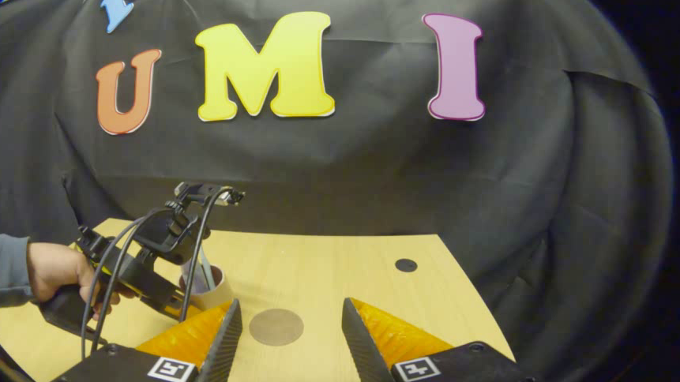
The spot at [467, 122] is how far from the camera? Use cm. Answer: 52.9
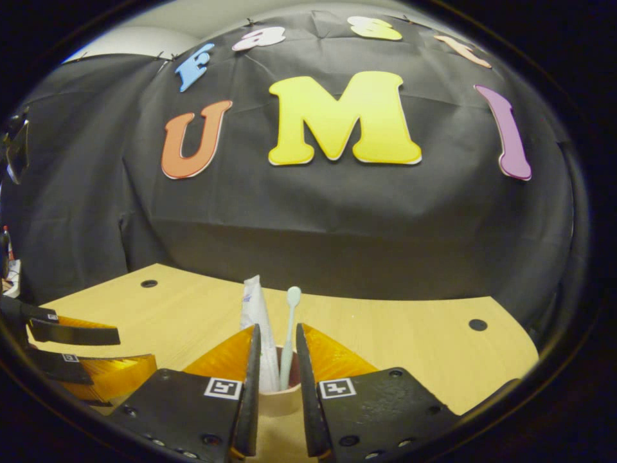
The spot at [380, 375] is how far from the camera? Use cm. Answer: 6.5
